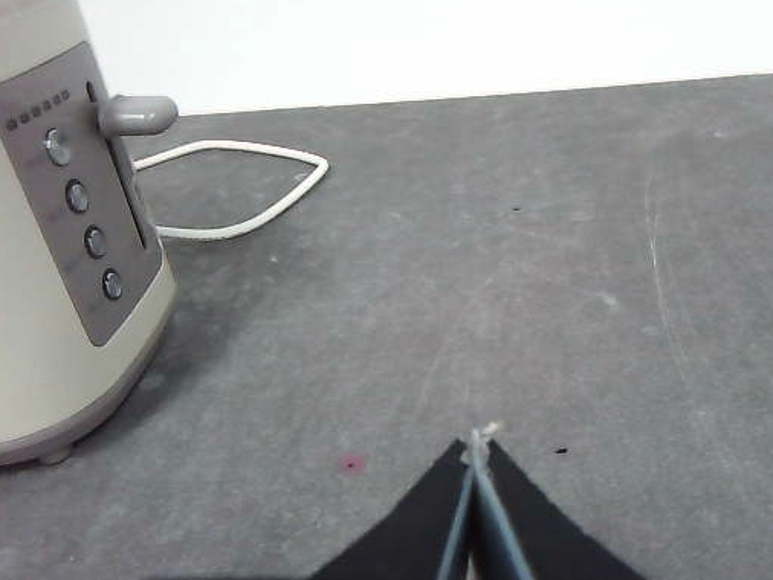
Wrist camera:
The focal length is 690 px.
depth of the toaster (centimetres): 28.4
required jaw opening for the grey lever (centimetres): 1.6
the grey lever near [126, 115] to the button near [57, 145] straight line (centimetres): 3.3
